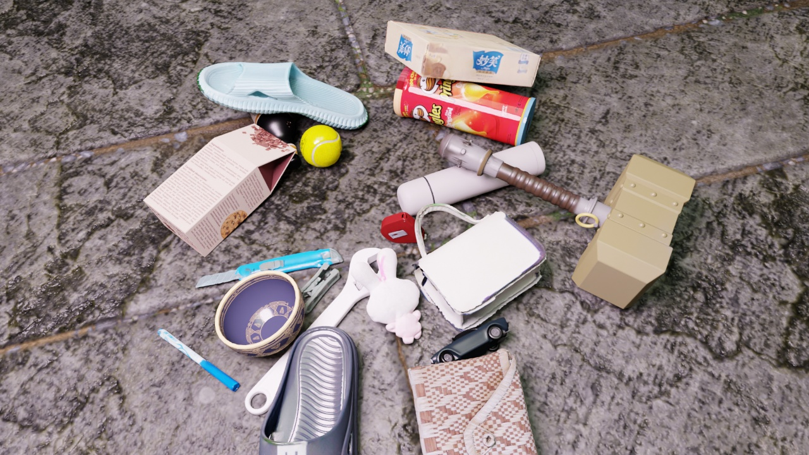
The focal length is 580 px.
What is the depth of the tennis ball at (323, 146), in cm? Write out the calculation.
Edge pixels: (320, 124), (320, 167)
Actual size across the line of sight ≈ 6.8 cm
Size in the image = 167 - 124 = 43 px
Depth = focal length · actual size / size in the image = 580 · 6.8 / 43 = 91.7 cm
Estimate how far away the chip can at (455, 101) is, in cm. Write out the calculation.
Edge pixels: (395, 89), (530, 123)
Actual size across the line of sight ≈ 22.4 cm
Size in the image = √((530 - 395)² + (123 - 89)²) = 139 px
Depth = focal length · actual size / size in the image = 580 · 22.4 / 139 = 93.5 cm
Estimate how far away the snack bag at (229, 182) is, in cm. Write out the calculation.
Edge pixels: (172, 232), (275, 136)
Actual size across the line of sight ≈ 21.0 cm
Size in the image = √((275 - 172)² + (232 - 136)²) = 141 px
Depth = focal length · actual size / size in the image = 580 · 21.0 / 141 = 86.4 cm
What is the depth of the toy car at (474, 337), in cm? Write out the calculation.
Edge pixels: (431, 358), (508, 329)
Actual size across the line of sight ≈ 10.3 cm
Size in the image = √((508 - 431)² + (358 - 329)²) = 82 px
Depth = focal length · actual size / size in the image = 580 · 10.3 / 82 = 72.9 cm
